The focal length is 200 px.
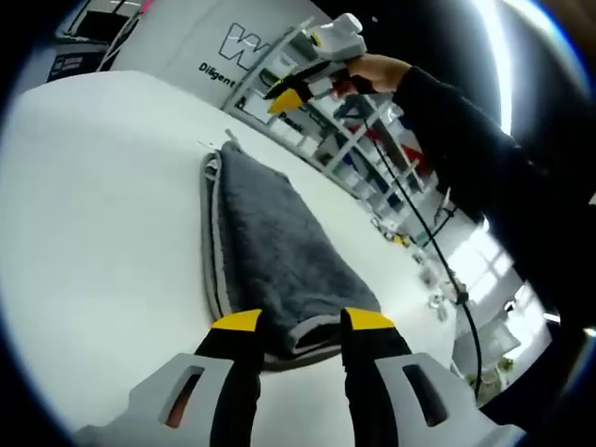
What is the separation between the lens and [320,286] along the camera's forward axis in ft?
0.548

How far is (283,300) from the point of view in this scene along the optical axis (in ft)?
0.415

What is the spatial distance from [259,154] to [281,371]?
22.12 inches

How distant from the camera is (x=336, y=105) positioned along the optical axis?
220.2 cm

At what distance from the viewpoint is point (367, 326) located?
0.280ft

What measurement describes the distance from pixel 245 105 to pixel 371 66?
229.7 centimetres

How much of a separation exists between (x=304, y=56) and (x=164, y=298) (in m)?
3.026

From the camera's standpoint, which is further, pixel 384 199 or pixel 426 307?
pixel 384 199

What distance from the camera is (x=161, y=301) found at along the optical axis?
9.9cm

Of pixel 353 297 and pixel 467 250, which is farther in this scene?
pixel 467 250

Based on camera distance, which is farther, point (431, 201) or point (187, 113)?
point (431, 201)

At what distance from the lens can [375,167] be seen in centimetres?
313.7

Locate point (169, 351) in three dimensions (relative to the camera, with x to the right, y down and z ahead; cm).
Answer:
(-7.4, 7.3, 7.9)

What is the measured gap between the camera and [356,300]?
0.169m

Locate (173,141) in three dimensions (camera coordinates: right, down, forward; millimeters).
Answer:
(-209, -136, 266)

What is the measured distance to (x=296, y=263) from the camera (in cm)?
17.9

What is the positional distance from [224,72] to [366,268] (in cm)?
273.3

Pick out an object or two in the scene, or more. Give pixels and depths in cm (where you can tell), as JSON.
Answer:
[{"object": "towel", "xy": [274, 247], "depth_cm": 17.9}, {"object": "table", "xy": [90, 224]}]
